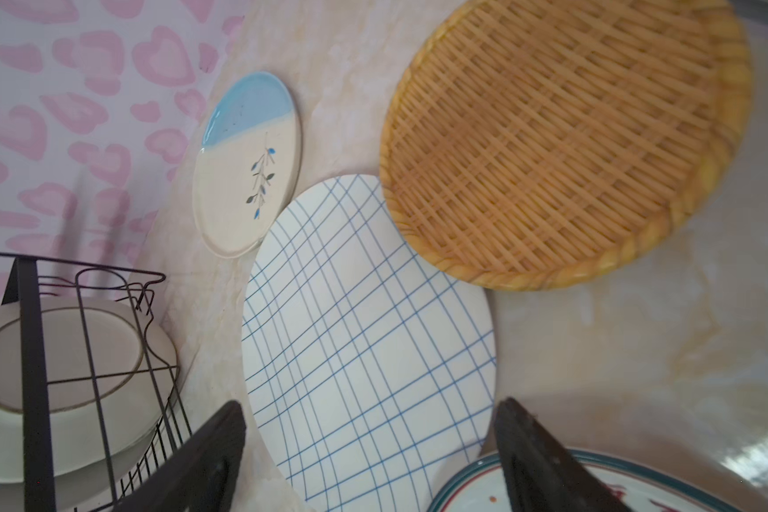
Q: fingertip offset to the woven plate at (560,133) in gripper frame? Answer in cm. right by 11.0, then up by 6.7, then forward by 11.2
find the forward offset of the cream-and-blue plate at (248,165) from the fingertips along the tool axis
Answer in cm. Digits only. 29.3
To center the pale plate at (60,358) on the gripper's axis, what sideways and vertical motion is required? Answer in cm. left by 33.7, then down by 16.1
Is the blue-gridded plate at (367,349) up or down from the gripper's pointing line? down
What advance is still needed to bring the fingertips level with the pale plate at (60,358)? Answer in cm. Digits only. 18.4
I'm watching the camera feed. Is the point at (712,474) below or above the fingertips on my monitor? below
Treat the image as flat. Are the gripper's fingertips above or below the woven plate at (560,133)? below
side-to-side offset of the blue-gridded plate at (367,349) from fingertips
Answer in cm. right by 0.3
